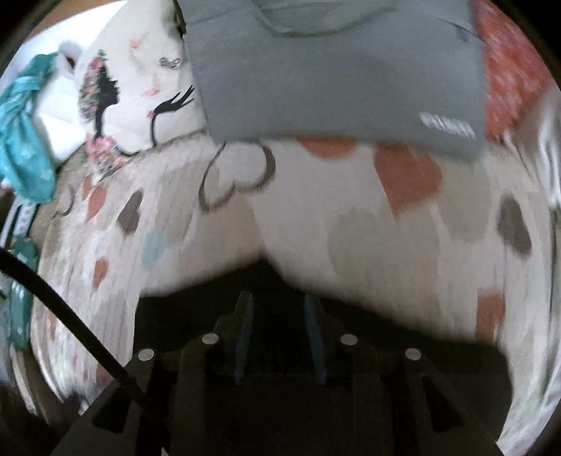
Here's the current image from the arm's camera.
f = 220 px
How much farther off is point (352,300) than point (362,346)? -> about 97 mm
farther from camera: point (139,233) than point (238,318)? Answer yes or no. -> yes
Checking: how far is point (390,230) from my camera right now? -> about 186 mm
